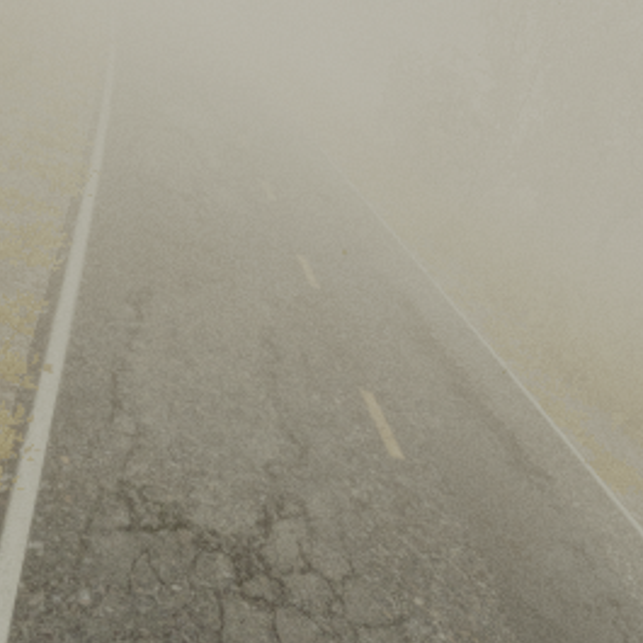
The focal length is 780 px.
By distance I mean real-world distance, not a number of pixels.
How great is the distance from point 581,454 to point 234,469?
634 centimetres

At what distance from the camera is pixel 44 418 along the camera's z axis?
21.6 ft

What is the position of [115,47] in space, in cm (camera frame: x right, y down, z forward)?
(-730, -941, 2953)

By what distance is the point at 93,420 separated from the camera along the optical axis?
6.80 m

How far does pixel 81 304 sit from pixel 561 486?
6.22m

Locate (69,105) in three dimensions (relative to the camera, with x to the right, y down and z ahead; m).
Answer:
(-5.67, -4.68, 18.53)

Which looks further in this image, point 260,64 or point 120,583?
point 260,64

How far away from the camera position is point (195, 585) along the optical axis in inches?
208

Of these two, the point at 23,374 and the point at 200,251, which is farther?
the point at 200,251

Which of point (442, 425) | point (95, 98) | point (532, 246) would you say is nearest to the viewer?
point (442, 425)

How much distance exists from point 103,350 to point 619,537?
6.31 meters

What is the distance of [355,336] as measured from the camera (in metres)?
11.4

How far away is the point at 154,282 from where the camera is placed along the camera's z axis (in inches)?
406

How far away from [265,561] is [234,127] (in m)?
19.5

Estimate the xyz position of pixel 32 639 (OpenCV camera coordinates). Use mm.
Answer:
(-1725, 1900, 4388)

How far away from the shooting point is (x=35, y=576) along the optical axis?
16.0 feet

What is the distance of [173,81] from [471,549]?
23.2 meters

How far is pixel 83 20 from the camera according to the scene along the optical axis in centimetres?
3320

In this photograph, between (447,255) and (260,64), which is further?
(260,64)

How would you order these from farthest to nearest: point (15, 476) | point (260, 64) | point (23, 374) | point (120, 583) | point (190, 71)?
1. point (260, 64)
2. point (190, 71)
3. point (23, 374)
4. point (15, 476)
5. point (120, 583)

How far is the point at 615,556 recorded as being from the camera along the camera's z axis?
27.5 feet
